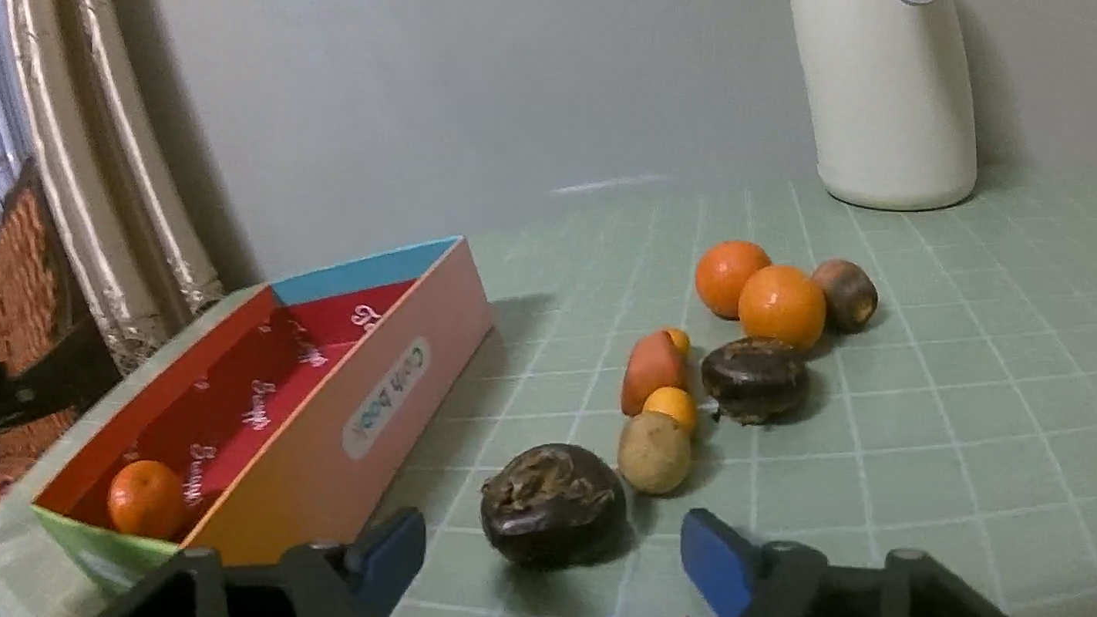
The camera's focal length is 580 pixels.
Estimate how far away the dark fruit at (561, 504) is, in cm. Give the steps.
Real span ≈ 4.4 cm
Endpoints: (481, 518), (624, 494)
Span in pixels = √((624 − 481)² + (518 − 494)²) = 145 px
Distance = focal length × real span / span in pixels = 580 × 4.4 / 145 = 17.6 cm
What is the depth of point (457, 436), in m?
0.252
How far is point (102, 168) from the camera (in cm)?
56.2
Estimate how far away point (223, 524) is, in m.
0.149
